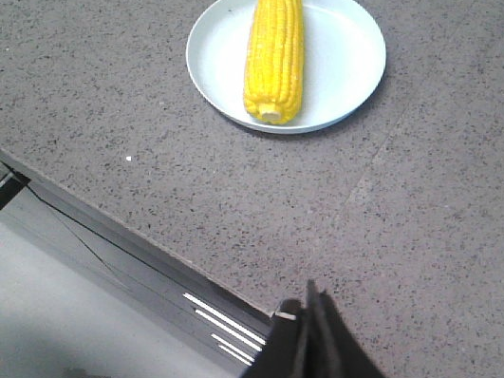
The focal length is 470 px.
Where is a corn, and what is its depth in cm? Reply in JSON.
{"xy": [275, 52], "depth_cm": 39.3}
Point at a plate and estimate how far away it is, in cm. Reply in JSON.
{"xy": [345, 62], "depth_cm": 45.1}
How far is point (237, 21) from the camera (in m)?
0.468
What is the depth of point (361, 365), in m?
0.082
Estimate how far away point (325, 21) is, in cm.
47.4
